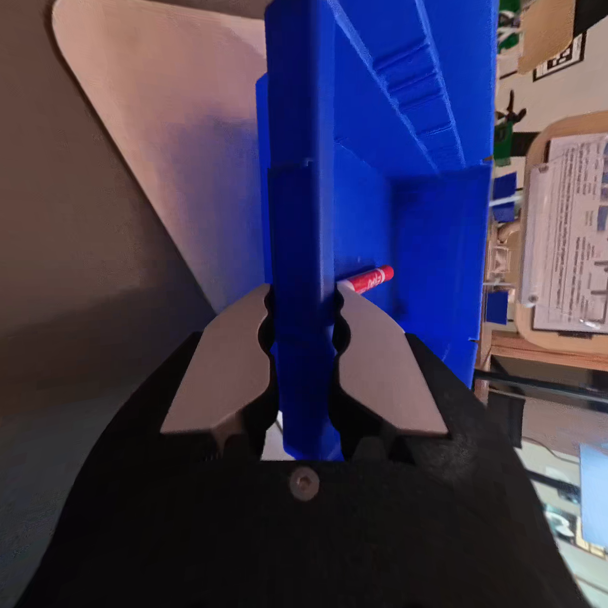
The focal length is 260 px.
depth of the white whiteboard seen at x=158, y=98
0.121 metres
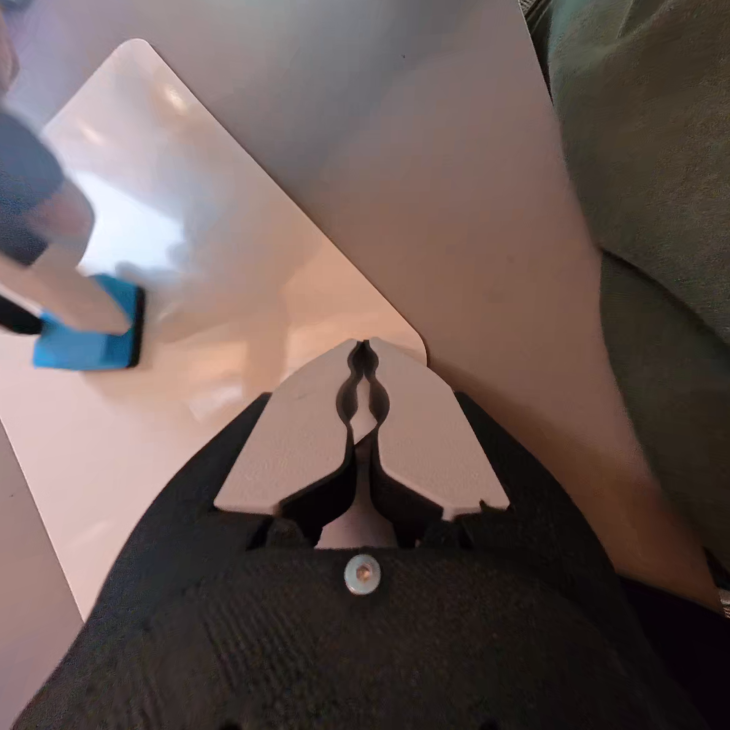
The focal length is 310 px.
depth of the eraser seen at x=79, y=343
0.164 metres
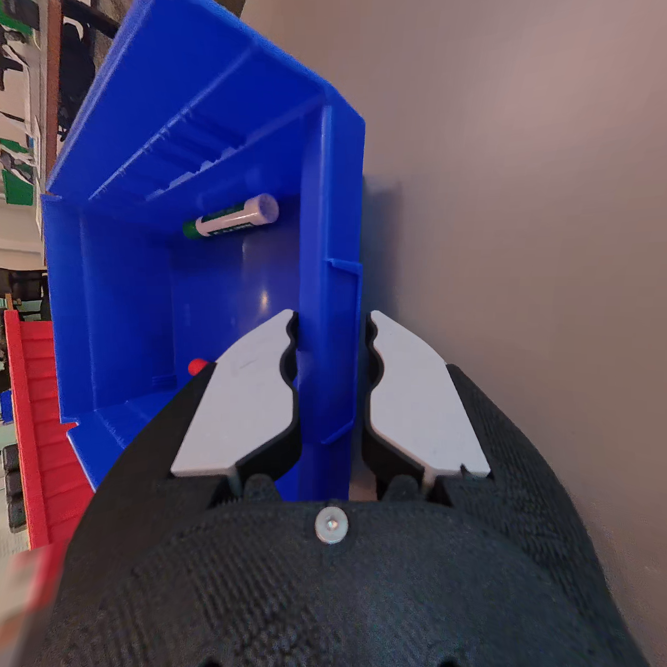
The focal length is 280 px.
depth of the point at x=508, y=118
0.110 metres
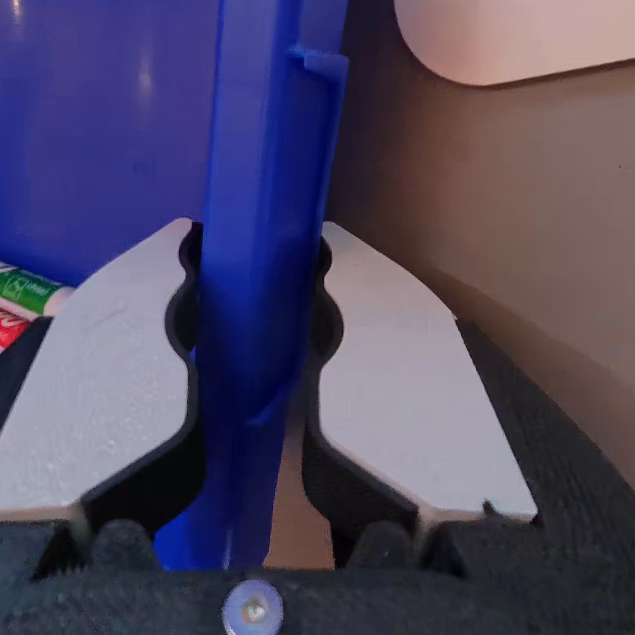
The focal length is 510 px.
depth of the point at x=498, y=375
0.088 metres
